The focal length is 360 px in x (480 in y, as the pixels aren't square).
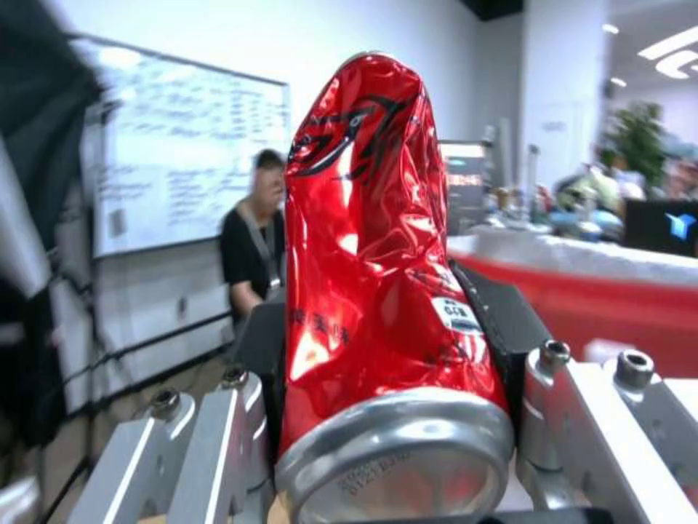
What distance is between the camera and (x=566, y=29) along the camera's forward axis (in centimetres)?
439.9

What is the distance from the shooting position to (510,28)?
5.027m

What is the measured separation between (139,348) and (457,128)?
461.9cm

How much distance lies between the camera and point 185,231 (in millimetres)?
2414

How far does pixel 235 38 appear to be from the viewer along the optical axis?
2.639m

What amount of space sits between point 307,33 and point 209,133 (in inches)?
48.26

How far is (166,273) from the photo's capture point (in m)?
2.551

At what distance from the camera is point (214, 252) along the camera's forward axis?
280.2 centimetres

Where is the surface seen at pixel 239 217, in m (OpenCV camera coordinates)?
(-0.569, -0.184, 1.867)

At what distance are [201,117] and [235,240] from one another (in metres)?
1.012

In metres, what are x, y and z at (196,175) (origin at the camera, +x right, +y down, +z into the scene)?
(-1.049, -0.463, 2.453)

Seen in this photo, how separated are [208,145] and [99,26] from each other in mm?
767

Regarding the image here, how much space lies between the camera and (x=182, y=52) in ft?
7.759

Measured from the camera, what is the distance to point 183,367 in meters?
2.689

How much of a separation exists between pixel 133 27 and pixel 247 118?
83.6 centimetres

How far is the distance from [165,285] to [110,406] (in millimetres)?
677

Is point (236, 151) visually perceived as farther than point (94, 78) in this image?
Yes

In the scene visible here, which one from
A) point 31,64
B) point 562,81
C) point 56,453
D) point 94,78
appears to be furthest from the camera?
point 562,81

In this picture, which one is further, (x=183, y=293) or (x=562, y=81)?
(x=562, y=81)

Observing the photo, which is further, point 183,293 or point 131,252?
point 183,293

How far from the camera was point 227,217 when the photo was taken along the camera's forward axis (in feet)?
6.182

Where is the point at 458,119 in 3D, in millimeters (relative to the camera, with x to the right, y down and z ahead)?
(1657, -1620, 5262)

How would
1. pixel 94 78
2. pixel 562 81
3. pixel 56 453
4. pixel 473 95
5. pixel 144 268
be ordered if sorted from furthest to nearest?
pixel 473 95 > pixel 562 81 > pixel 144 268 > pixel 56 453 > pixel 94 78
